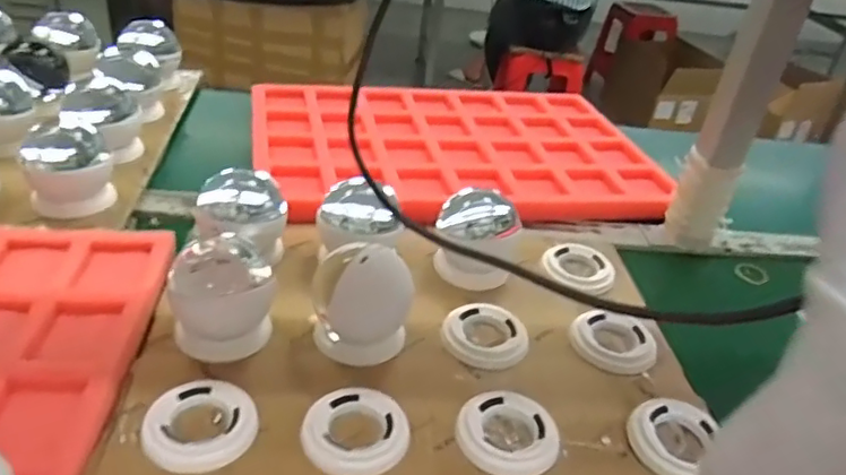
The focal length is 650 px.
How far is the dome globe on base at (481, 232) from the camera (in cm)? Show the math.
Edges: (477, 187), (477, 291)
Real span ≈ 9.4 cm
Span in the image = 291 - 187 = 104 px
Depth = focal length * real span / span in the image = 650 * 9.4 / 104 = 58.8 cm
